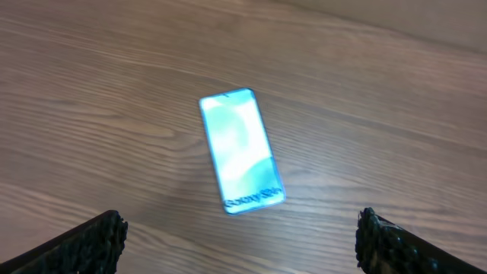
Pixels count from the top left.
estimated width of the slim blue-screened phone seen at (247, 174) ... 7.7 cm
approx. length of the slim blue-screened phone seen at (247, 174) ... 16.0 cm
camera range to the slim blue-screened phone seen at (247, 174) ... 31.5 cm
